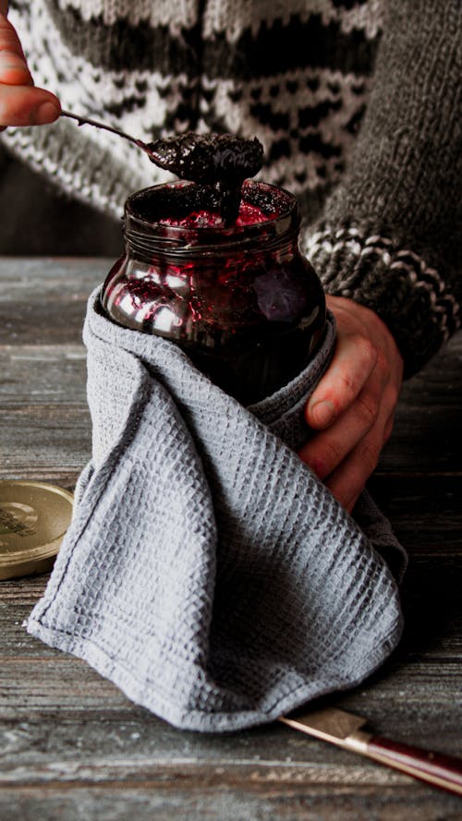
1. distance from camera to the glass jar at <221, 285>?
62 centimeters
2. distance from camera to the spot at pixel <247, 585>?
64 centimeters
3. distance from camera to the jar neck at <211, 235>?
61 centimeters
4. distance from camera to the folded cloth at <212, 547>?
60 centimeters
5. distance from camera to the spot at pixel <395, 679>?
62 centimeters
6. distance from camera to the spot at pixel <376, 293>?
81 centimeters
